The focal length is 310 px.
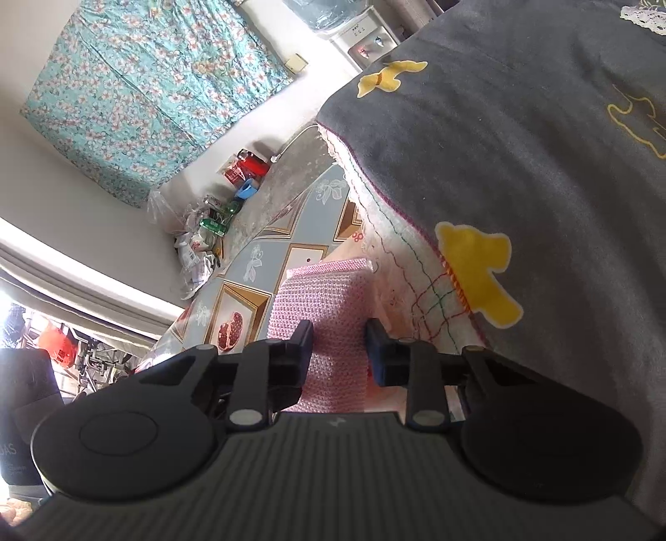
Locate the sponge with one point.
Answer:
(321, 300)

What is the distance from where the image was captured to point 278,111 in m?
1.492

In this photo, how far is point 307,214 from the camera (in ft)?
1.113

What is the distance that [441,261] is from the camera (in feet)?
0.413

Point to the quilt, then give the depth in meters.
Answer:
(520, 146), 0.131 meters

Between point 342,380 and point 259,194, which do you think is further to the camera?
point 259,194

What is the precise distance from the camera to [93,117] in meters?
1.159

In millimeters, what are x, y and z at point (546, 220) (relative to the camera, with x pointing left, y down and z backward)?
(-88, -14, -109)

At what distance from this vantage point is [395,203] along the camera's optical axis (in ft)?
0.507

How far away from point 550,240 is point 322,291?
101 mm

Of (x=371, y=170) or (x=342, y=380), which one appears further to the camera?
(x=371, y=170)

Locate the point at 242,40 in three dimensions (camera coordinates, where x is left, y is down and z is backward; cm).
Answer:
(43.3, -99.2, -115.7)

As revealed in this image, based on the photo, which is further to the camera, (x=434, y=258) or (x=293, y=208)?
(x=293, y=208)

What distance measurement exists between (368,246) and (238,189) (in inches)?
67.19

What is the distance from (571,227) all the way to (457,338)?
68mm

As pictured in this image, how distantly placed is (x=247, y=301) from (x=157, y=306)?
1447mm

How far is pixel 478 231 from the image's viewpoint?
121mm

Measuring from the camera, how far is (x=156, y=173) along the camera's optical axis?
1.506m

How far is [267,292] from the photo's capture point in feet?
1.077
